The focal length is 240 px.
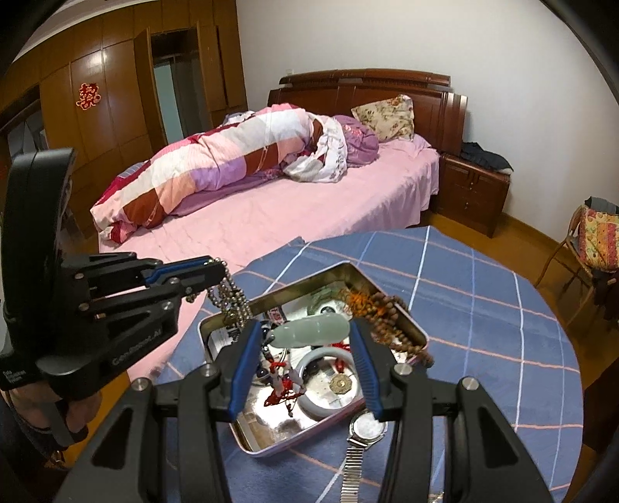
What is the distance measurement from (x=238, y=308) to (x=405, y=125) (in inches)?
66.66

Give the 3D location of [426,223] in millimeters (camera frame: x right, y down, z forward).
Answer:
(860, -286, 1466)

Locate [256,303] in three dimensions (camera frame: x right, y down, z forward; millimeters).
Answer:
(-51, 44, 262)

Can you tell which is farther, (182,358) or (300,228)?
(300,228)

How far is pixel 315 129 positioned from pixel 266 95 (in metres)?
2.088

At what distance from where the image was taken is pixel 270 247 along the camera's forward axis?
646 millimetres

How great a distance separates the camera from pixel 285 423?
191 mm

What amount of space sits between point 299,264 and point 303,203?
52.0 centimetres

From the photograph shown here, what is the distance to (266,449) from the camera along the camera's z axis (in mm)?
138

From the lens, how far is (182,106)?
8.191 feet

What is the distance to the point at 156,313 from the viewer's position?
0.103 meters

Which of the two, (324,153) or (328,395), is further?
(324,153)

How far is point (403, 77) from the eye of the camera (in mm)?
1275

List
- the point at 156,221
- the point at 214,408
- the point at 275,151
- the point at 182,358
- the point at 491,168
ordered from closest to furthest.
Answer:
the point at 214,408, the point at 182,358, the point at 156,221, the point at 275,151, the point at 491,168

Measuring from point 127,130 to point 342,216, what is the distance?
8.394ft

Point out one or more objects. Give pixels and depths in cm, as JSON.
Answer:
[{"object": "open tin", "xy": [418, 334], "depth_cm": 21.2}, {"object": "pale green jade pendant", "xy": [312, 328], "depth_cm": 11.9}, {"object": "coin", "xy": [340, 382], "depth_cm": 22.0}, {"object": "metal wristwatch", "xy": [366, 429], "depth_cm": 17.8}]

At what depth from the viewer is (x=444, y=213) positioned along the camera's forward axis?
4.926 ft

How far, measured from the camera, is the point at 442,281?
304 millimetres
